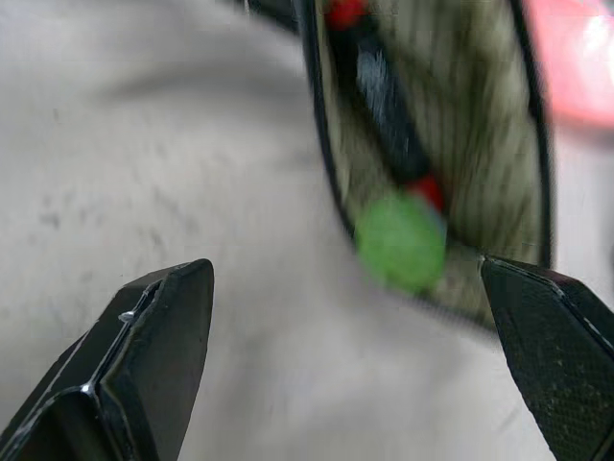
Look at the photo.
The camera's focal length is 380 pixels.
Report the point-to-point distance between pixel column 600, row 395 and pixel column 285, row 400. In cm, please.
11.7 cm
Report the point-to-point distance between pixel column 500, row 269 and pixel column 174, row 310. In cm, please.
7.4 cm
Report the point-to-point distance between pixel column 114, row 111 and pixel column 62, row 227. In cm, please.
6.5 cm
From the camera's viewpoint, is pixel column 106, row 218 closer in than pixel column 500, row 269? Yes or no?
no
